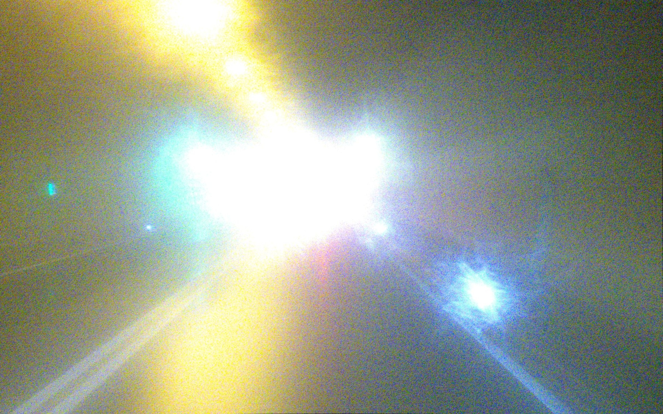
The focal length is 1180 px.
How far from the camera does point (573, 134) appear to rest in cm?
1621

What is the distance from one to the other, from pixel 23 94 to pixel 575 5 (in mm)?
15555

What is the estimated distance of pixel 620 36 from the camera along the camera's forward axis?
13090 millimetres

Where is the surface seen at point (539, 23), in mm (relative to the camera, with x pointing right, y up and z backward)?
(3052, 2598, -17210)

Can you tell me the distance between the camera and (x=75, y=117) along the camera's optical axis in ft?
107

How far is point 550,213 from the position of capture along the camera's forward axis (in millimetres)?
17926

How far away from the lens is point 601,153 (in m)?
14.4

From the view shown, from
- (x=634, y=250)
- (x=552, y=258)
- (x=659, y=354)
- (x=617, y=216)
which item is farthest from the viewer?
(x=552, y=258)

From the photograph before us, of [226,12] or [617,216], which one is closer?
[617,216]

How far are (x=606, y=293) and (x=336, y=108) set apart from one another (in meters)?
37.7

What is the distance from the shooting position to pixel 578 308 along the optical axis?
14.3 m

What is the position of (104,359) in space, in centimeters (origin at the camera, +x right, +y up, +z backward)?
(-207, -143, -1086)

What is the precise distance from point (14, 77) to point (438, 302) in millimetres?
12474

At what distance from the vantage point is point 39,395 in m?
8.34

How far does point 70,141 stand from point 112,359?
22.6 m

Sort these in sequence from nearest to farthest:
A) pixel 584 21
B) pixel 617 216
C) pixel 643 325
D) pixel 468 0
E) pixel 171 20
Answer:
pixel 643 325, pixel 617 216, pixel 584 21, pixel 468 0, pixel 171 20

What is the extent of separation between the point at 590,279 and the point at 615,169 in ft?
5.19

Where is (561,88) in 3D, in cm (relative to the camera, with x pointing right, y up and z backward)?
(327, 160, -1667)

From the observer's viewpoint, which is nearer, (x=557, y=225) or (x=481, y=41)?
(x=557, y=225)

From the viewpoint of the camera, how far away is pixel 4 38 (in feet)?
77.2

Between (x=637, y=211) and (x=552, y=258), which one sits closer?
(x=637, y=211)

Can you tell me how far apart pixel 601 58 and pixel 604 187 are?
1591 mm

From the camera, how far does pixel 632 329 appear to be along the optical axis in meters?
12.0
